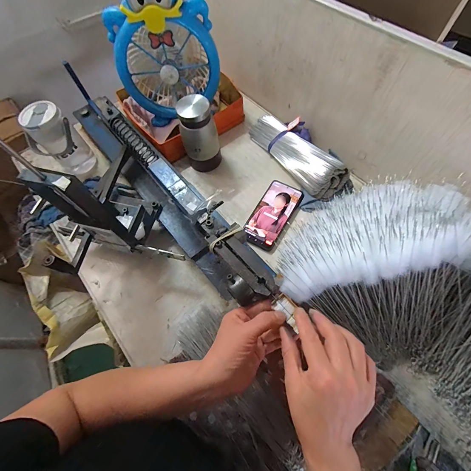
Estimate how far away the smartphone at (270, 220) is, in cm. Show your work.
Opposite edges: (288, 185), (253, 244)
Physical size parallel to the image plane ≈ 15.0 cm
Size in the image = √((288 − 253)² + (244 − 185)²) = 69 px
Focal length ≈ 250 px
Distance = focal length × physical size / size in the image = 250 × 15.0 / 69 = 54.3 cm
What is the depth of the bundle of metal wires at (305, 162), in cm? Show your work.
Opposite edges: (252, 125), (342, 189)
Physical size parallel to the image plane ≈ 25.6 cm
Size in the image = √((342 − 252)² + (189 − 125)²) = 110 px
Distance = focal length × physical size / size in the image = 250 × 25.6 / 110 = 58.2 cm
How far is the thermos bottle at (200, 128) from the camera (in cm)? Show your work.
Opposite edges: (189, 95), (208, 171)
Physical size parallel to the image plane ≈ 17.4 cm
Size in the image = √((208 − 189)² + (171 − 95)²) = 78 px
Distance = focal length × physical size / size in the image = 250 × 17.4 / 78 = 55.8 cm
